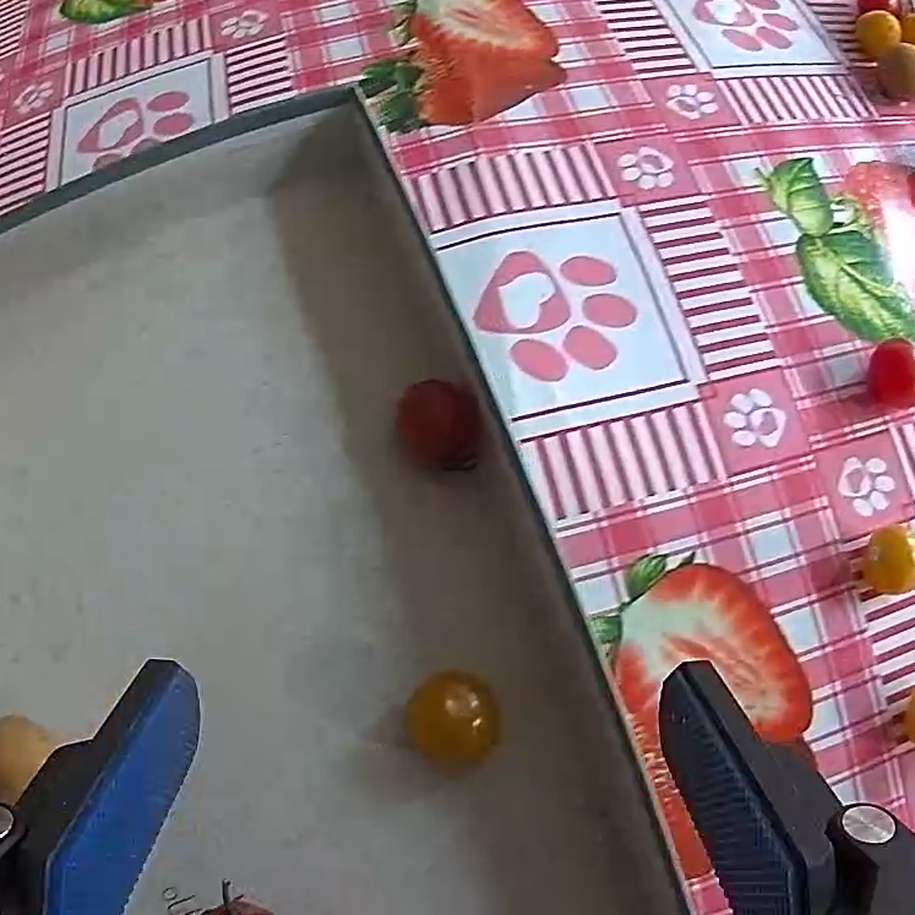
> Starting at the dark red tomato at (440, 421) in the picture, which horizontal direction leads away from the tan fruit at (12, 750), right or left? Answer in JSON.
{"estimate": "right"}
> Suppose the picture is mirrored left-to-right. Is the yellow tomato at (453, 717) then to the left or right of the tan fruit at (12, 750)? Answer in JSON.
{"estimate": "left"}
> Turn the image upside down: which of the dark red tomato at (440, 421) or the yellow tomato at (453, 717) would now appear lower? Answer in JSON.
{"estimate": "the dark red tomato"}
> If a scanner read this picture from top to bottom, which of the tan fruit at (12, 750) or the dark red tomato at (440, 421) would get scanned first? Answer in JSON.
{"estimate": "the dark red tomato"}
